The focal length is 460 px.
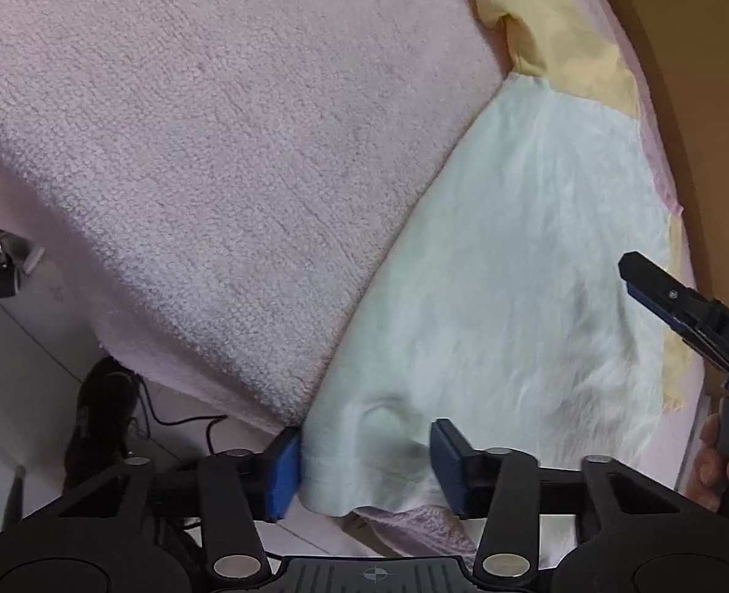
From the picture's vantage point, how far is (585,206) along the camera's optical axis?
27.2 cm

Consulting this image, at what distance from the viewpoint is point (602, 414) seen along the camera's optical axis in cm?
29.0

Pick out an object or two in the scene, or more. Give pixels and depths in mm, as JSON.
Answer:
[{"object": "shoe", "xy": [102, 416], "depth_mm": 612}]

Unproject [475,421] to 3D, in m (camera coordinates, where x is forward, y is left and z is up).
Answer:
(0.202, -0.052, -0.058)

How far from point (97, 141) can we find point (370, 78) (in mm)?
104

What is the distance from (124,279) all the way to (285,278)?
2.01 inches

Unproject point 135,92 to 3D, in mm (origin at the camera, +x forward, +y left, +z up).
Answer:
(113, 67, 61)

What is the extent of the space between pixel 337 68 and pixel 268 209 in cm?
6.1

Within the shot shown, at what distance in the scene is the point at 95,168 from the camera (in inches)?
4.25

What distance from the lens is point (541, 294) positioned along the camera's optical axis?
0.782 feet

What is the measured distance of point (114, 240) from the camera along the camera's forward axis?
114mm

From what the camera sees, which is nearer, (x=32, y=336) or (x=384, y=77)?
(x=384, y=77)

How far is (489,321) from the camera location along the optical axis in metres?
0.21

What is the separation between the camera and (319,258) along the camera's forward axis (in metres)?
0.15

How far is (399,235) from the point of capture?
0.18 metres

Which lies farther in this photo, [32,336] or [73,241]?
[32,336]

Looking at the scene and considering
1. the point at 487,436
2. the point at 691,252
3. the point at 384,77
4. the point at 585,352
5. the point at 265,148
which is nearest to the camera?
the point at 265,148

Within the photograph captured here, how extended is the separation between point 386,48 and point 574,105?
181 mm
